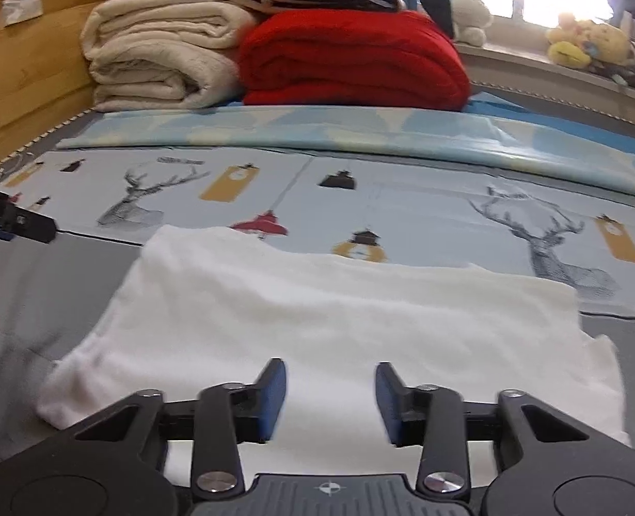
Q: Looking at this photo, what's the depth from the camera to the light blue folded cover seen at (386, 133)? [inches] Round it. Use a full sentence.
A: Looking through the camera, the light blue folded cover seen at (386, 133) is about 29 in away.
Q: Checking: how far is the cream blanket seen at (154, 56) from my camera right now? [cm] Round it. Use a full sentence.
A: The camera is separated from the cream blanket seen at (154, 56) by 89 cm.
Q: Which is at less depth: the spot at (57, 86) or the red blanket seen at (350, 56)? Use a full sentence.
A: Between the spot at (57, 86) and the red blanket seen at (350, 56), the one that comes first in depth is the red blanket seen at (350, 56).
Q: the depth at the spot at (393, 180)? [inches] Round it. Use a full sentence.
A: Looking through the camera, the spot at (393, 180) is about 23 in away.
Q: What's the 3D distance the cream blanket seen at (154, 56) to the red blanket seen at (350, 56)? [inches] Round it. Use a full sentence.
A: The estimated distance from the red blanket seen at (350, 56) to the cream blanket seen at (154, 56) is 21 in.
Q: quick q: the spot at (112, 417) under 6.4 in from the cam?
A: Yes.
